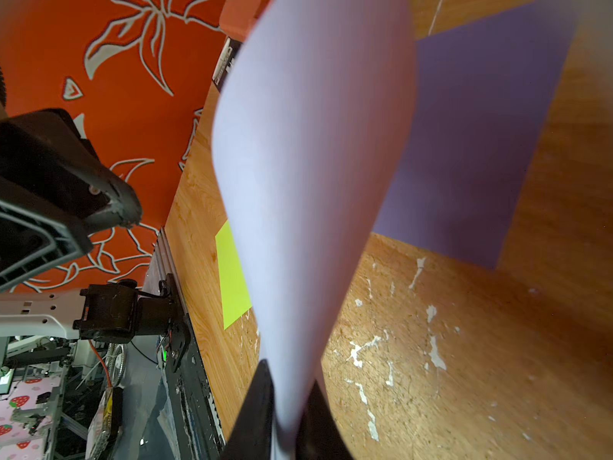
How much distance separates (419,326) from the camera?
0.172 m

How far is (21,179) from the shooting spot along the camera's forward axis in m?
0.120

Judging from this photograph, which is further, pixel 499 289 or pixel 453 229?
pixel 453 229

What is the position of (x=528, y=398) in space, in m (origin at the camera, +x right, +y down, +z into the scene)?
(0.103, 0.073, 0.132)

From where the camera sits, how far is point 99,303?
37.9 cm

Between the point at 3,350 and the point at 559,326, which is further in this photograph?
the point at 3,350

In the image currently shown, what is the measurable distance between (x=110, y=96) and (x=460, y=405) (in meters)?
0.775

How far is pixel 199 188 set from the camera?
0.539 meters

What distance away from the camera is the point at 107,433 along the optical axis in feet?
1.947

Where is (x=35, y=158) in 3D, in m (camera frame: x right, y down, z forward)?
(-0.141, -0.034, 0.120)

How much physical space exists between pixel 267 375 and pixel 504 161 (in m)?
0.165

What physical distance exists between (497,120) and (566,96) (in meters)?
0.028

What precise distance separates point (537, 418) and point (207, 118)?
65.6 centimetres

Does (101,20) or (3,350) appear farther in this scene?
(3,350)

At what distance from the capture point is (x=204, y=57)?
0.633 meters

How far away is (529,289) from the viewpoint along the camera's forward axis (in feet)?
0.457

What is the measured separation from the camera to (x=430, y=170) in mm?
186
